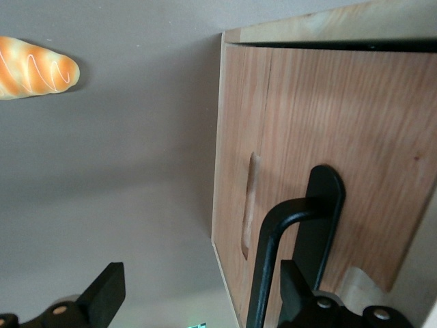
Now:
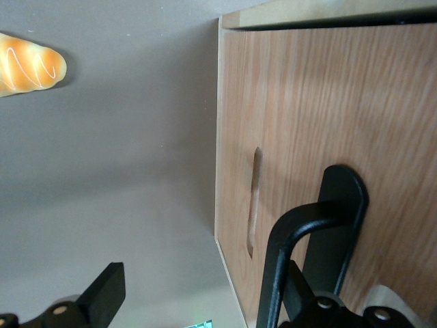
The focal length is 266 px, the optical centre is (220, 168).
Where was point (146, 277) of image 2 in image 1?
[143, 276]
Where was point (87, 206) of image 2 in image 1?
[91, 204]
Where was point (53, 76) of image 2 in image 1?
[67, 81]
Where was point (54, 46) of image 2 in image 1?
[70, 54]
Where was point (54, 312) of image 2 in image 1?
on the gripper
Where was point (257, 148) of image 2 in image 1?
[253, 153]
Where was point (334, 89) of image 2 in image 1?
[319, 101]
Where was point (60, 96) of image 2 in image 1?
[72, 99]
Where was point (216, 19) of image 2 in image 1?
[219, 34]
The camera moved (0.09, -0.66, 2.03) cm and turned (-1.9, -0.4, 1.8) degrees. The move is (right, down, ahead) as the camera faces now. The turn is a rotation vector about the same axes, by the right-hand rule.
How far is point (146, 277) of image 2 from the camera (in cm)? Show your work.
Same point in image 1: (143, 276)
Lens distortion: small
Without the rotation = (143, 276) rotated by (1.9, 0.4, -1.8) degrees = (149, 268)
Shift in y = 268 − 277 = -9 px, too small to triangulate
Estimated depth ≈ 45.7 cm
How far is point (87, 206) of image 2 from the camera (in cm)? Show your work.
Same point in image 1: (91, 204)
Lens distortion: small
Without the rotation = (91, 204) rotated by (1.9, 0.4, -1.8) degrees = (95, 199)
Shift in x = 95 − 87 = 8 px, too small to triangulate
Estimated depth ≈ 37.4 cm
